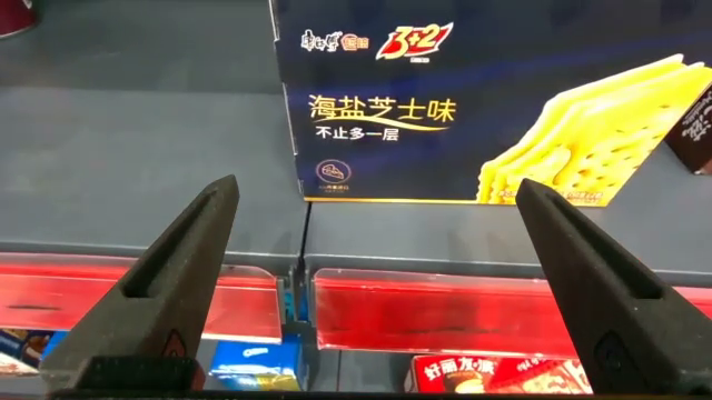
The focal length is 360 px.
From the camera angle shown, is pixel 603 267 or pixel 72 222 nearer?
pixel 603 267

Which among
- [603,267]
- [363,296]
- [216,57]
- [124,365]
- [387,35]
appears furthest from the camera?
[216,57]

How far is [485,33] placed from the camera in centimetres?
12.4

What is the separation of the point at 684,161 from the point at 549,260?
0.177m

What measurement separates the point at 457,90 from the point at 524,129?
3.7 cm

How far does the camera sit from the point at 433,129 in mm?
156

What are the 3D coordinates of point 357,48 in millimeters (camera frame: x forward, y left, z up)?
(130, -1, 54)

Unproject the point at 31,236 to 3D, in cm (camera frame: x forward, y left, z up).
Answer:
(18.6, 16.6, -1.9)

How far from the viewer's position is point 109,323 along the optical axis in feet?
0.224

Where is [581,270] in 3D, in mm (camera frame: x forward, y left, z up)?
(89, -56, -18)

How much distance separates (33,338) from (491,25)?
60.0 centimetres

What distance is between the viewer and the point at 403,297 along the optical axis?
169 millimetres

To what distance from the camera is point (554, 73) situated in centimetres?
13.5

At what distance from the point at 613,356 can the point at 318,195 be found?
14.1 centimetres

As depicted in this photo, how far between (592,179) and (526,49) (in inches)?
3.36

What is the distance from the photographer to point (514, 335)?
0.574 ft

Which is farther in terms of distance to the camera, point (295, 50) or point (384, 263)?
point (384, 263)

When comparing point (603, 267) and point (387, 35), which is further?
point (387, 35)

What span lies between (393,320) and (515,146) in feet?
0.326

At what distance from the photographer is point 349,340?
18.1 centimetres

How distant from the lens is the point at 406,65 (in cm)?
13.4

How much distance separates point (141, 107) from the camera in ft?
0.806

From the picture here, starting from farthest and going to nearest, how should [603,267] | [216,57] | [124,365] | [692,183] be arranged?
[216,57] > [692,183] > [603,267] > [124,365]
